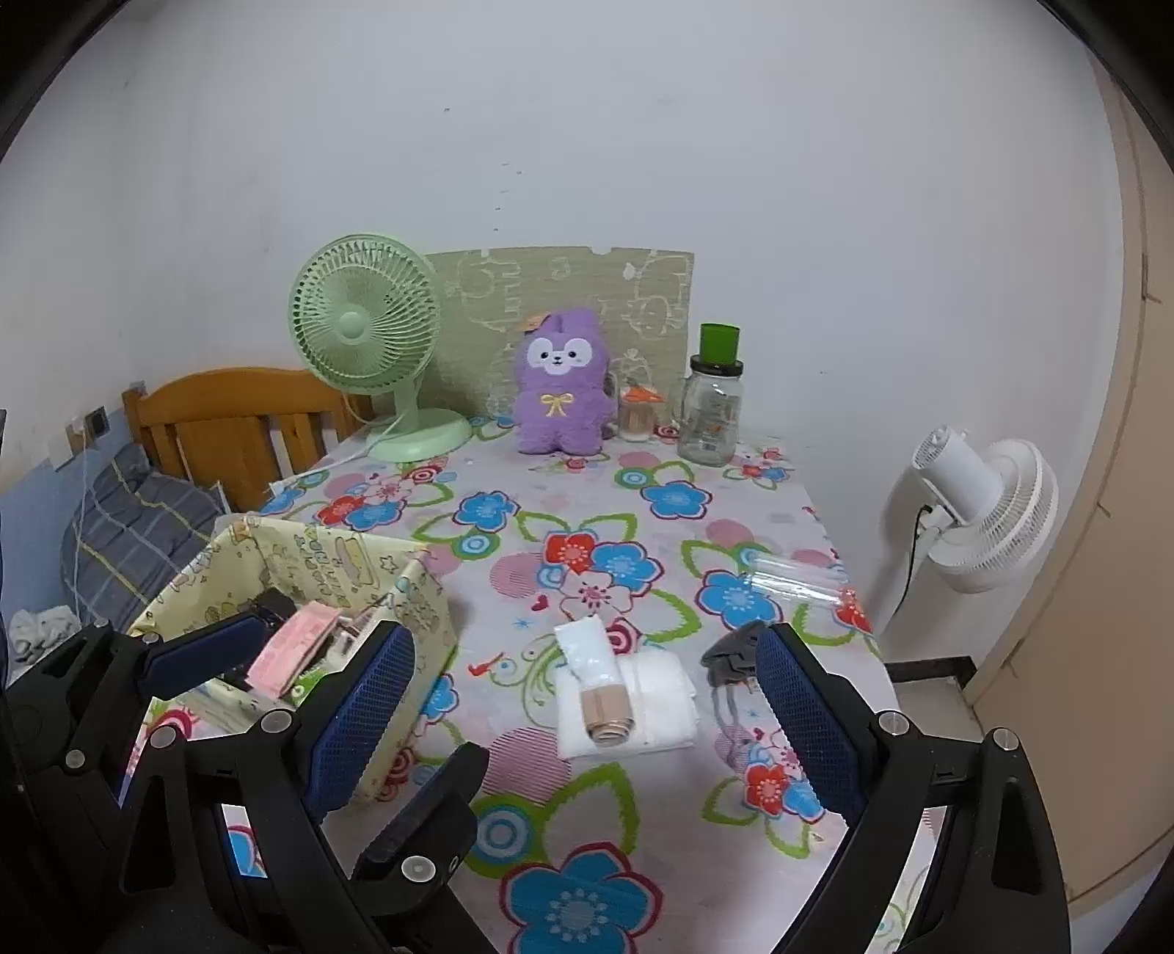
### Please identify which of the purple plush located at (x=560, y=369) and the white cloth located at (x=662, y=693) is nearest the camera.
The white cloth.

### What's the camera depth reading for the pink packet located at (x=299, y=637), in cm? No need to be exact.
27 centimeters.

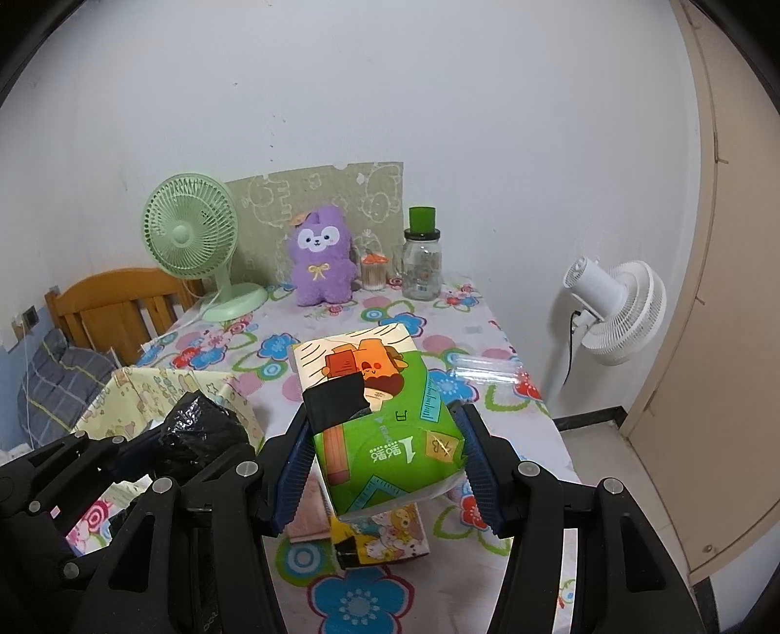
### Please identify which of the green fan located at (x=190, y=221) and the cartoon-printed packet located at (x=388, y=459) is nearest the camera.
The cartoon-printed packet.

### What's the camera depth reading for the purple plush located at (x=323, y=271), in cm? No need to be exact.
59 centimeters.

